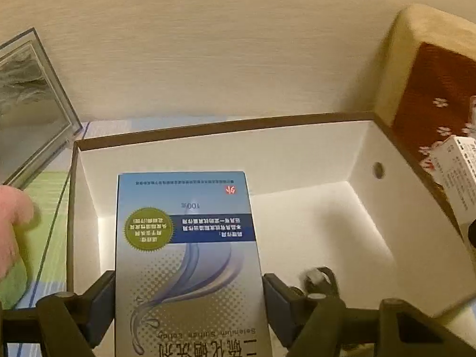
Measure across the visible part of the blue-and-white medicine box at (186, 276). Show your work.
Actual size ≈ 6.0 cm
Edge pixels: (115, 277), (261, 275)
Size in pixels = sqrt((261 - 115)^2 + (277 - 275)^2) = 146 px
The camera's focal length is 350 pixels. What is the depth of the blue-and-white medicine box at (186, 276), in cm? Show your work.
Distance = focal length * actual size / size in pixels = 350 * 6.0 / 146 = 14.4 cm
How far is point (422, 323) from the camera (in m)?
0.071
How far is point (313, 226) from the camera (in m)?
0.404
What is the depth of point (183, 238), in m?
0.149
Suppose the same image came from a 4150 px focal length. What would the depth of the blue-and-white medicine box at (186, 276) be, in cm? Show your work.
Distance = focal length * actual size / size in pixels = 4150 * 6.0 / 146 = 170.5 cm
